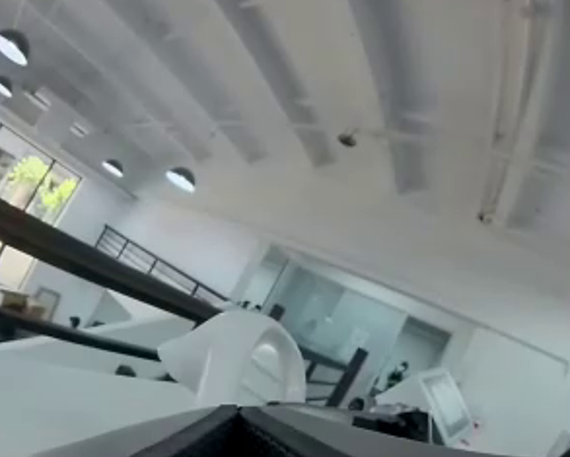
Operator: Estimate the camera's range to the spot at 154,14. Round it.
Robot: 349 cm
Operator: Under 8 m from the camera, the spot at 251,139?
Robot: yes
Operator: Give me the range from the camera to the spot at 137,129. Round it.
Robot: 595 cm
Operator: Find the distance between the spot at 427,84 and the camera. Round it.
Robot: 294 cm
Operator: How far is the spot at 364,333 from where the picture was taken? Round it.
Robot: 547 cm
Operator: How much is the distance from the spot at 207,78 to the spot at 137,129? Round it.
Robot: 251 cm
